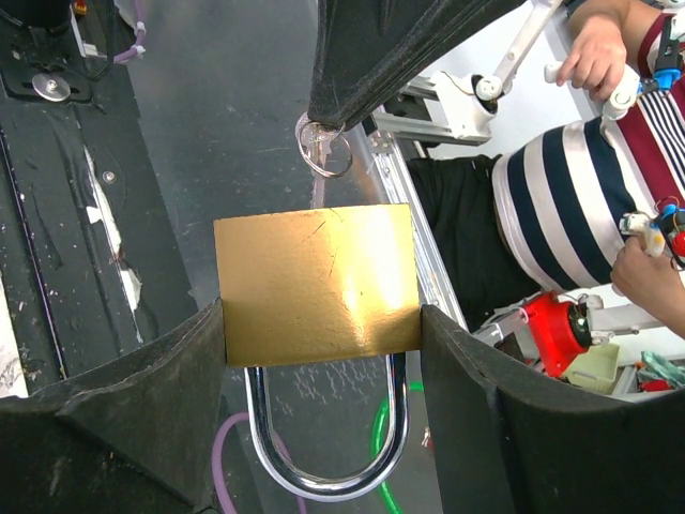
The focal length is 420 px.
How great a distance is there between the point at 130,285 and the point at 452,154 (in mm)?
957

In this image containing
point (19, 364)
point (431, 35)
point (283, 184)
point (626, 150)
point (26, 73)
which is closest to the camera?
point (431, 35)

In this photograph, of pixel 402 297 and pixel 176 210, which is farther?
pixel 176 210

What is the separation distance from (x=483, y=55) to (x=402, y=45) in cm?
238.1

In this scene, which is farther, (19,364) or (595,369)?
(595,369)

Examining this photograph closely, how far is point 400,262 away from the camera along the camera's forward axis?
138 millimetres

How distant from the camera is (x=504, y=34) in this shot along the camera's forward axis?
6.818 feet

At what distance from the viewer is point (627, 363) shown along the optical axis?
179.8 cm

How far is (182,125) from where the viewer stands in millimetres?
487

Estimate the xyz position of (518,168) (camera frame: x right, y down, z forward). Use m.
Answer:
(0.373, -0.201, 0.898)

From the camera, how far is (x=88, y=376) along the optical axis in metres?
0.083

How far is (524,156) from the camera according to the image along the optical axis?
0.900 m

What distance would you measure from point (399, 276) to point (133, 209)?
368mm

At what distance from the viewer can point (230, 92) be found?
0.552 metres

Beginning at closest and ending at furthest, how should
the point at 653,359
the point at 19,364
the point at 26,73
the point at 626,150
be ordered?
the point at 19,364 → the point at 26,73 → the point at 626,150 → the point at 653,359

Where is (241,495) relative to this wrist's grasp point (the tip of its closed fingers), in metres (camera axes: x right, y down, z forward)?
(-0.094, 0.205, 0.250)

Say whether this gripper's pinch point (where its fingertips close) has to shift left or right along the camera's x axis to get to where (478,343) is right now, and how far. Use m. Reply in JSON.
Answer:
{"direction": "right", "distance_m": 0.040}

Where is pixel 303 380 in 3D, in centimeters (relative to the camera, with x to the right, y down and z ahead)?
(-4.9, 13.8, 48.8)

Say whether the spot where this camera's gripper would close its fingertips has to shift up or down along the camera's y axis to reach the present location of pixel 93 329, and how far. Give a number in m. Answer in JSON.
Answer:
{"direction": "down", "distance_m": 0.040}

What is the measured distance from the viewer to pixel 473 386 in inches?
3.34

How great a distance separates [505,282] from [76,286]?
32.58 inches

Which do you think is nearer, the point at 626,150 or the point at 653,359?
the point at 626,150

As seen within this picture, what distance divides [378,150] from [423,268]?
222 mm

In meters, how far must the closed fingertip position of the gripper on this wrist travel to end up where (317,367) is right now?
0.375

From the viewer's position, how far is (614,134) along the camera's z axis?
777 mm

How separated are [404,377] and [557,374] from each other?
812 mm

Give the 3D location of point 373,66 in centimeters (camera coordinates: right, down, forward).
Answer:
(0.9, -6.4, 13.6)
